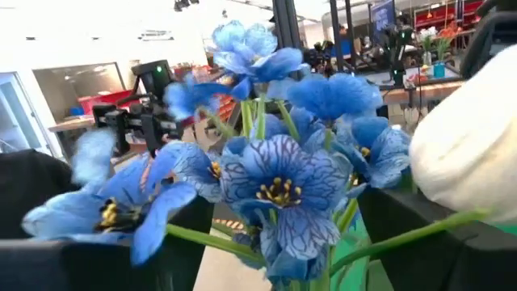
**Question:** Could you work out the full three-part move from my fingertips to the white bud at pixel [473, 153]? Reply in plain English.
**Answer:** Head 1.9in to the right, 1.1in up and 1.2in back.

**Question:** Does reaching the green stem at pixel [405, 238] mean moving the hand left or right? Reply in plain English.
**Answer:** Pretty sure it's right.

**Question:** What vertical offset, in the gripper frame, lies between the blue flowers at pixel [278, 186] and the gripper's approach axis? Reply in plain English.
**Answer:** Approximately 0.4in up.

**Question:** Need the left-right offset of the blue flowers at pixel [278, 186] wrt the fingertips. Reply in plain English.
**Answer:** 0.1in to the left, roughly.

